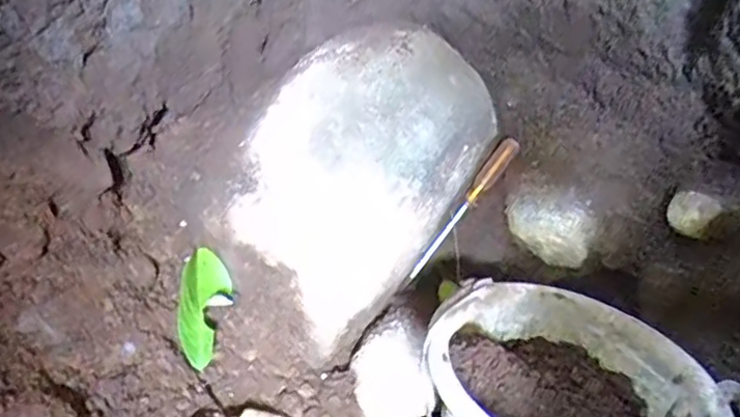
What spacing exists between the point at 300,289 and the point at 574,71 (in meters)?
0.419

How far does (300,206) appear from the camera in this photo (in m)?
0.629

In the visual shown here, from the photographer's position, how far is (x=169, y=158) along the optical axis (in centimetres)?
69.5

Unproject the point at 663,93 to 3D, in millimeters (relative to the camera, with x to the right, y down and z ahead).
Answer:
(318, -124, 676)

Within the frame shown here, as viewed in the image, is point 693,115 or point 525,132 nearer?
point 693,115

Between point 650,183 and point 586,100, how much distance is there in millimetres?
144

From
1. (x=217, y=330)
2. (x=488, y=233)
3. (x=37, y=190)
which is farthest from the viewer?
(x=488, y=233)

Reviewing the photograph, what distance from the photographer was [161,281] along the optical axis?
24.67 inches

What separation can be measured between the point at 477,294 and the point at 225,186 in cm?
28.7

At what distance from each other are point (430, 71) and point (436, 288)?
0.234 metres

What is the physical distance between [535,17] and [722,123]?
0.251 metres

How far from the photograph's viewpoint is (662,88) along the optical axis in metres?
0.679

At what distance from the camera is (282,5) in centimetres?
71.2

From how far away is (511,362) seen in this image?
1.672ft

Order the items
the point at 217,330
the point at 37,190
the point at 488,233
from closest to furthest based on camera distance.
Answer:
1. the point at 37,190
2. the point at 217,330
3. the point at 488,233

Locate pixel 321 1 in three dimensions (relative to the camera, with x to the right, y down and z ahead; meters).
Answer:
(-0.057, -0.246, 0.744)

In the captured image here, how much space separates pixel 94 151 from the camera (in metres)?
0.576

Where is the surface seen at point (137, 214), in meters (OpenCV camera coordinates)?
(-0.242, 0.006, 0.650)

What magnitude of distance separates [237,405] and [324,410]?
0.081 metres

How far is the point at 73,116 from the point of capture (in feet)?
1.776

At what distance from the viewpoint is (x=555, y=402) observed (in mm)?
504

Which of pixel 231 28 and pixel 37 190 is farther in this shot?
pixel 231 28

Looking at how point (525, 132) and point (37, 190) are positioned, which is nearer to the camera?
point (37, 190)
